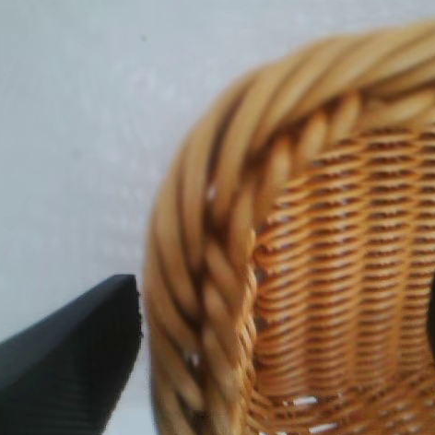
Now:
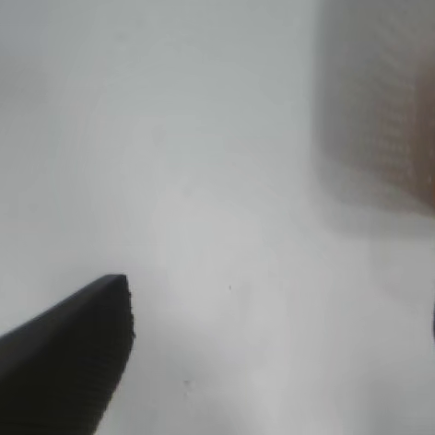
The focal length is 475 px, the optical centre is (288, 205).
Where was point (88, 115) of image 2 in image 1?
out of view
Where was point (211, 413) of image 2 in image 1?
out of view
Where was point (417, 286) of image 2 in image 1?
out of view
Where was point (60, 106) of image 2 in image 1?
out of view
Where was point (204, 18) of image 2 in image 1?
out of view
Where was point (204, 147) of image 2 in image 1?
out of view
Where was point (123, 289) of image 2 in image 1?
on the gripper
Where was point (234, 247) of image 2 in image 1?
out of view
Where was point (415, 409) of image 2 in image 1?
out of view
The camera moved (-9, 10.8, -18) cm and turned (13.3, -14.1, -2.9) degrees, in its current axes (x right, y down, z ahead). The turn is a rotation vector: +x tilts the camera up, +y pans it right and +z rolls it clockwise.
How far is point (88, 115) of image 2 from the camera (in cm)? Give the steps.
Match in image 1: out of view, so can't triangulate
Estimated depth ≈ 32.8 cm
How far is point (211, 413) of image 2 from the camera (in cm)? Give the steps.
Match in image 1: out of view, so can't triangulate
Estimated depth ≈ 37.6 cm
